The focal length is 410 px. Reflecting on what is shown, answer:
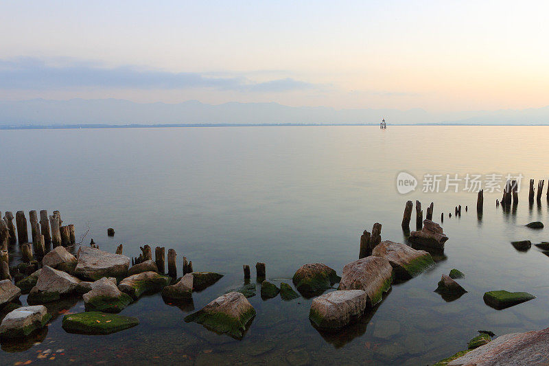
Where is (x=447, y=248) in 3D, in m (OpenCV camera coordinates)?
(10.27, 3.92, 24.41)

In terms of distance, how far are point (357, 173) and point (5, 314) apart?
2072 inches

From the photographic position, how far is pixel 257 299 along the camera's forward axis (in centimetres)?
1702

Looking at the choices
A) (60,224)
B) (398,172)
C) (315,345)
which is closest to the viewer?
(315,345)

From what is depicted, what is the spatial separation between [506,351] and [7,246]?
25399mm

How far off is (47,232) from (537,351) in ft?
83.1

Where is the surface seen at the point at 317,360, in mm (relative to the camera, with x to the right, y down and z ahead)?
(1338, 5546, 12797)

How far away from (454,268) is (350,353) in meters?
10.3

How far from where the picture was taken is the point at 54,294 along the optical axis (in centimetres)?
1659

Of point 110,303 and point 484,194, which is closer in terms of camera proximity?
point 110,303

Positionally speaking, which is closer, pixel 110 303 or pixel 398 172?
pixel 110 303

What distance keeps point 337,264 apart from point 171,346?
35.8ft

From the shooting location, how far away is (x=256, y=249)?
2478 cm

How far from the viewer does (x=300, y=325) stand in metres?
14.8

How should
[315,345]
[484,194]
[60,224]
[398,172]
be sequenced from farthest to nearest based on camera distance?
[398,172] → [484,194] → [60,224] → [315,345]

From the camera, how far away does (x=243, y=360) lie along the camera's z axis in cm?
1271

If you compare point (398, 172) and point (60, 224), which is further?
point (398, 172)

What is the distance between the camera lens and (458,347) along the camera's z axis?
44.4 ft

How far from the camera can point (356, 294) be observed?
15.1 metres

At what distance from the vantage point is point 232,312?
14508 millimetres

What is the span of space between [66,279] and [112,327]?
13.4ft

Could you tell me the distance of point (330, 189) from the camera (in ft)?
155

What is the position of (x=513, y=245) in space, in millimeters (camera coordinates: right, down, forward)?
(14479, 3781, 24828)
